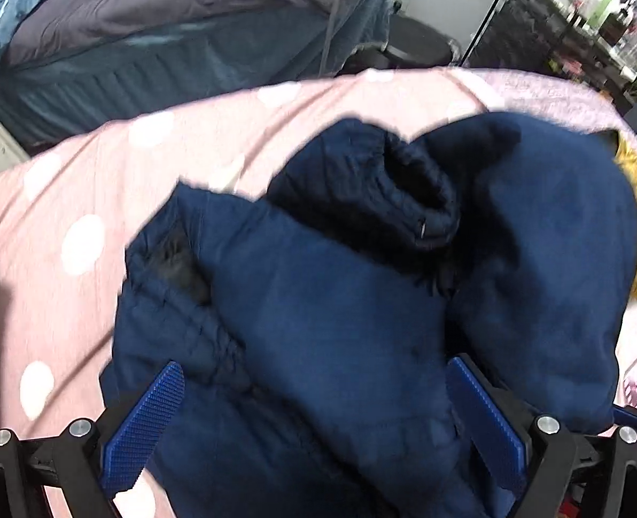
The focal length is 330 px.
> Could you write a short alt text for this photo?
A crumpled navy garment lies on a pink cover with white dots, with two gripper fingers in the foreground.
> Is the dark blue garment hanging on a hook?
No, it's lying down.
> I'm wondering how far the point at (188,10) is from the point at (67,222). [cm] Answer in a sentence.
The actual distance between the point at (67,222) and the point at (188,10) is close to 60.0 cm.
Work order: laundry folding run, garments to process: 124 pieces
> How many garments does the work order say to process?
The work order lists 124 pieces to process.
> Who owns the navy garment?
I can't tell from the photo who owns it.
